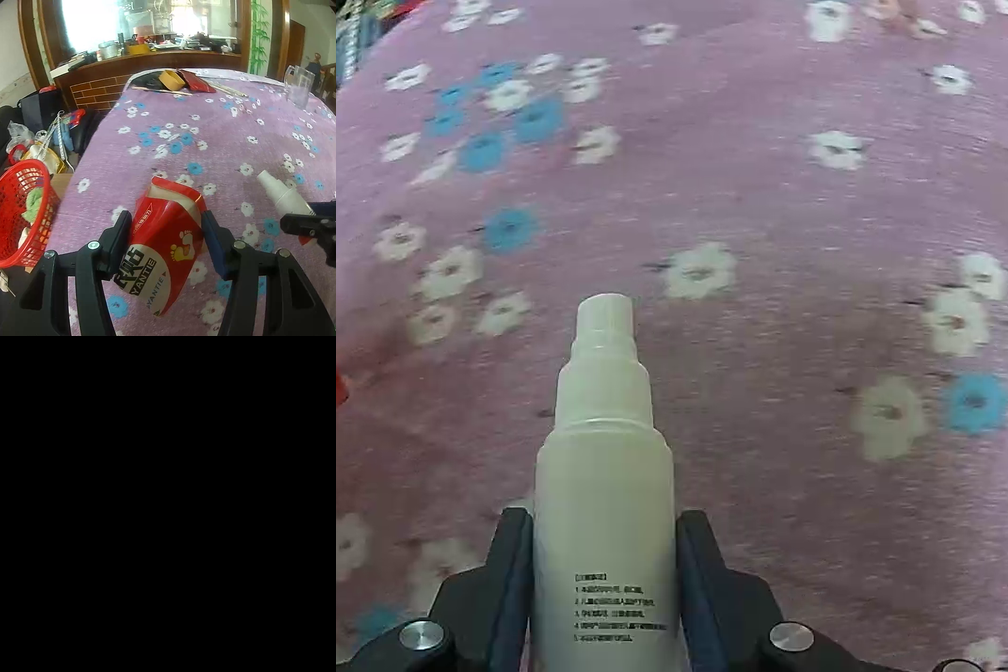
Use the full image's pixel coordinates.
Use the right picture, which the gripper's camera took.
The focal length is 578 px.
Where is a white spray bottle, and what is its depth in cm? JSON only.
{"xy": [604, 507], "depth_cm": 10.9}
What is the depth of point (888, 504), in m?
0.15
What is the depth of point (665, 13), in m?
0.28
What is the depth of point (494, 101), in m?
0.28
